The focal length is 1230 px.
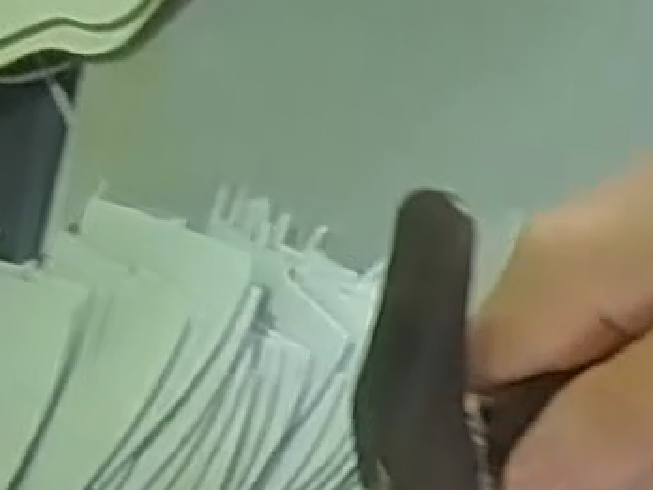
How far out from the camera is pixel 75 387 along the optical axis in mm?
332

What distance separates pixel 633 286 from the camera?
0.233 metres

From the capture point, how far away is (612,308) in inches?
9.22

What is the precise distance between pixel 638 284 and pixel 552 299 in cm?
1.7

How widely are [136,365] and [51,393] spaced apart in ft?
0.083

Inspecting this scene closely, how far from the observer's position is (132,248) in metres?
0.347

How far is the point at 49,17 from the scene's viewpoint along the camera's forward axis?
425 millimetres

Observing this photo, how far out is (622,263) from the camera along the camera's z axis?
23.4cm

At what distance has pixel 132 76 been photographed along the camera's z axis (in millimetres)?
410

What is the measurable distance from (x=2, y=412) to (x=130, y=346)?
3.9 cm

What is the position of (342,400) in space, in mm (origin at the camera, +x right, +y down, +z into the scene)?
(4, 39, 309)

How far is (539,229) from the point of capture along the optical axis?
9.44 inches

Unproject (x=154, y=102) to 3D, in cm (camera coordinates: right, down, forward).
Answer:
(-5.4, -4.6, 41.3)

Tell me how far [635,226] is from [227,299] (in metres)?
0.125

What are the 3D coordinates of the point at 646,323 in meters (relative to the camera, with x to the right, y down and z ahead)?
(0.062, 0.015, 0.233)

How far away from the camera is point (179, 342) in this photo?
1.062ft
